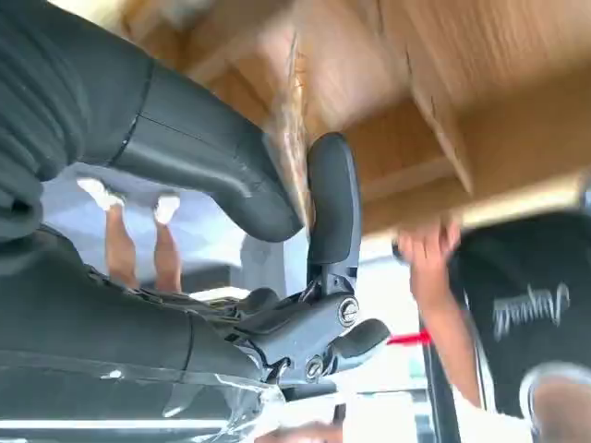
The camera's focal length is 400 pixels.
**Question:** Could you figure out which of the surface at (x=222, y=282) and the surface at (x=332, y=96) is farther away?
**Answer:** the surface at (x=222, y=282)

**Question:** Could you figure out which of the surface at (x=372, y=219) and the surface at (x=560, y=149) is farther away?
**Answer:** the surface at (x=372, y=219)

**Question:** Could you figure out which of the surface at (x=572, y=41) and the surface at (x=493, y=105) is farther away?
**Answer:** the surface at (x=493, y=105)

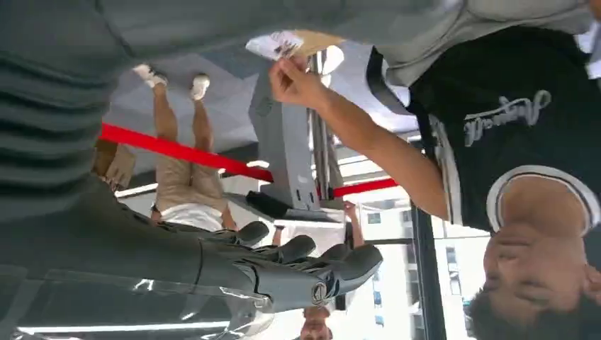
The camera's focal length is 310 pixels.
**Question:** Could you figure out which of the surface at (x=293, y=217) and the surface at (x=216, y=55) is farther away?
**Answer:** the surface at (x=216, y=55)

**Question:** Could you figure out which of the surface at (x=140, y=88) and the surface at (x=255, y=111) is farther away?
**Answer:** the surface at (x=140, y=88)

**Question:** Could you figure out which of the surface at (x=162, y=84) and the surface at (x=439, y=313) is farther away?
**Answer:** the surface at (x=439, y=313)

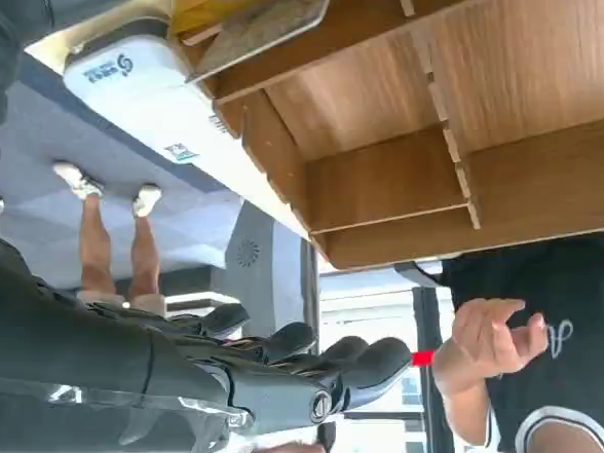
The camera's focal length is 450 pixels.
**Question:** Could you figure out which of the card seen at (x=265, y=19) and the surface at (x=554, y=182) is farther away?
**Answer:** the surface at (x=554, y=182)

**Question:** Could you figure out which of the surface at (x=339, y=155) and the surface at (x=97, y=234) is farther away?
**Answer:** the surface at (x=97, y=234)

